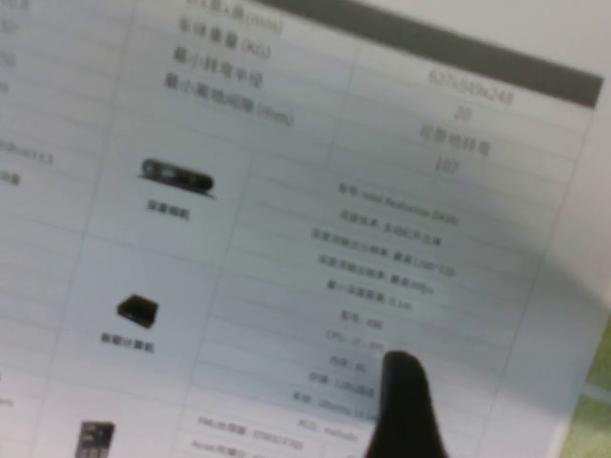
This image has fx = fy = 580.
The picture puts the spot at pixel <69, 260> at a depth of 5 in.
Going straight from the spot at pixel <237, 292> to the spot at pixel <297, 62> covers 2 in.
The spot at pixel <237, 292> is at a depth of 5 in.
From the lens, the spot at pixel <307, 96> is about 5 in away.
